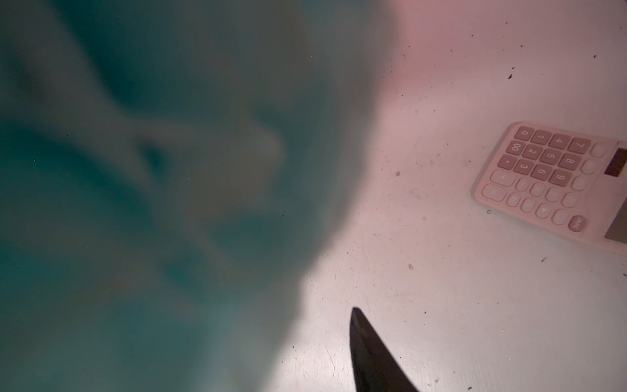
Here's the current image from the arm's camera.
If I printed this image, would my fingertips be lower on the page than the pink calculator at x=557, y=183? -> Yes.
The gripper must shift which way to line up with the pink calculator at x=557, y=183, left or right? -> Right.
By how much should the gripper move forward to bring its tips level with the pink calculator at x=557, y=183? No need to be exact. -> 0.18 m.
